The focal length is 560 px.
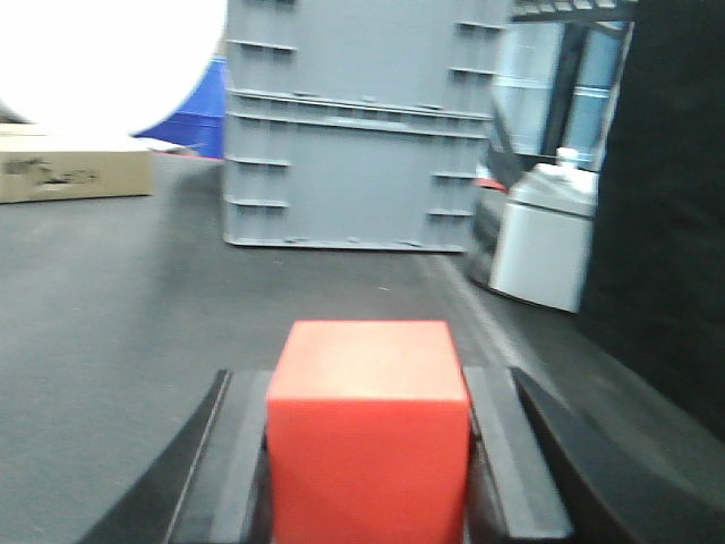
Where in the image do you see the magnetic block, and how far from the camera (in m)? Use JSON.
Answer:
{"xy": [369, 436], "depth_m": 0.089}

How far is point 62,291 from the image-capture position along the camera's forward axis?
0.66 meters

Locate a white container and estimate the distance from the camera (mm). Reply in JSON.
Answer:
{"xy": [542, 244], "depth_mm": 756}

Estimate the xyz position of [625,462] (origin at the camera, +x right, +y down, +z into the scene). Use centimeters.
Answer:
(3.8, 3.1, 8.3)

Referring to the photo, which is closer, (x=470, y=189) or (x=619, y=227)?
(x=619, y=227)

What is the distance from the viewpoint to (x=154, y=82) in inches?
51.40

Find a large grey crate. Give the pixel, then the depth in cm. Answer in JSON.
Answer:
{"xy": [350, 160], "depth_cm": 85.0}

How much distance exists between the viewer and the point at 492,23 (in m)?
0.82

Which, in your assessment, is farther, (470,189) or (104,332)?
(470,189)

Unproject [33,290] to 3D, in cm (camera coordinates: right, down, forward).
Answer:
(-38.1, 4.4, 65.3)

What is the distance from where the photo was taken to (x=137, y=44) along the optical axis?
123.2 centimetres

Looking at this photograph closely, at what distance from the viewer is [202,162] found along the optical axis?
132.5cm

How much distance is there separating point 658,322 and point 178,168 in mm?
1066

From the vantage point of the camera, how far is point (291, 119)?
2.646 ft

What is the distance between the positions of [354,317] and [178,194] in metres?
0.55

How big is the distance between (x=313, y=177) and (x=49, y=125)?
24.08 inches

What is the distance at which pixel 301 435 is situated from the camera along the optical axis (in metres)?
0.09

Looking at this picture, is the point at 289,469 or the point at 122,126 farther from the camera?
the point at 122,126

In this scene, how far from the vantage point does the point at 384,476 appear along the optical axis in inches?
3.62

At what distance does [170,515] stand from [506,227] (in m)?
0.73
